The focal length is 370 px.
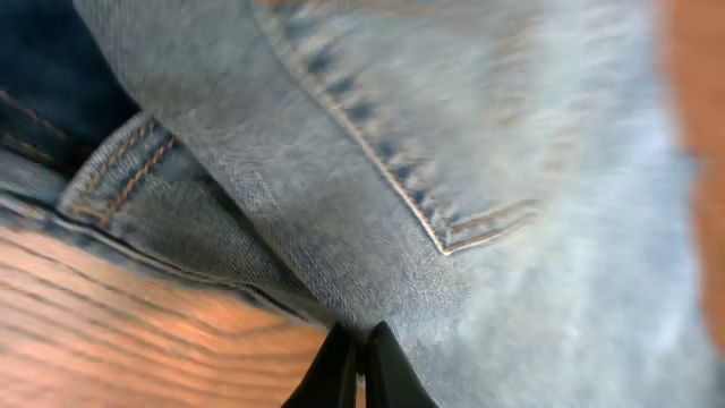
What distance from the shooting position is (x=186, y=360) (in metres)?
0.151

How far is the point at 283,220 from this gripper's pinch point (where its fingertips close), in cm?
6.3

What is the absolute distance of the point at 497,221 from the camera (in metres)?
0.191

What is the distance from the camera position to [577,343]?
10.42 inches

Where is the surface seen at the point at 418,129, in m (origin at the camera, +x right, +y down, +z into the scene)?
(0.023, -0.032, 0.157)

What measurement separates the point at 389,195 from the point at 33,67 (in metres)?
0.124

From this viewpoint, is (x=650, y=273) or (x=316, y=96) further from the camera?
(x=650, y=273)

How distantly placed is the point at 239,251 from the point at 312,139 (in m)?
0.051

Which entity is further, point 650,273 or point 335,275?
point 650,273

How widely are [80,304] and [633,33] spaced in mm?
275

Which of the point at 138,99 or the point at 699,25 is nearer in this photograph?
the point at 138,99

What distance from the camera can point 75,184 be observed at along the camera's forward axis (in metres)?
0.114

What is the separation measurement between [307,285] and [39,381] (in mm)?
101

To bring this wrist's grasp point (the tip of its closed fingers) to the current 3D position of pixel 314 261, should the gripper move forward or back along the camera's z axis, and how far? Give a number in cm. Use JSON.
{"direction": "forward", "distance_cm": 5.8}

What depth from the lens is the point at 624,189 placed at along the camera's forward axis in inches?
9.03

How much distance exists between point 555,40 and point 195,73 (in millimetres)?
157

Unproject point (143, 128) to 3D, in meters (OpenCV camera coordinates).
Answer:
(-0.070, -0.024, 0.116)

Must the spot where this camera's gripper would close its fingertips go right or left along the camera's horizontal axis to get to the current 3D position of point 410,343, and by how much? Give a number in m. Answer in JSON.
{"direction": "right", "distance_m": 0.026}

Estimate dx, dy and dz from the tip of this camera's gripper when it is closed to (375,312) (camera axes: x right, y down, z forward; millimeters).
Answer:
(6, 17, 79)

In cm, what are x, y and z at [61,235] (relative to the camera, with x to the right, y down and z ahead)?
(-9.8, 1.0, 11.8)

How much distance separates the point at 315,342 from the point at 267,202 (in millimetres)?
77

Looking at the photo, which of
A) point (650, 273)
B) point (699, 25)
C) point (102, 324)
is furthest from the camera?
point (650, 273)

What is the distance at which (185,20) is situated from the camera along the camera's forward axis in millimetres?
111

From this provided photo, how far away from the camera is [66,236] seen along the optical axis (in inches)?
4.66

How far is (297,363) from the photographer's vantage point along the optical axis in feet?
0.573

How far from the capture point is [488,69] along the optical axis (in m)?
0.162

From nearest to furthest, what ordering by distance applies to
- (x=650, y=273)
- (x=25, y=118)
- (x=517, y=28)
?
(x=25, y=118), (x=517, y=28), (x=650, y=273)
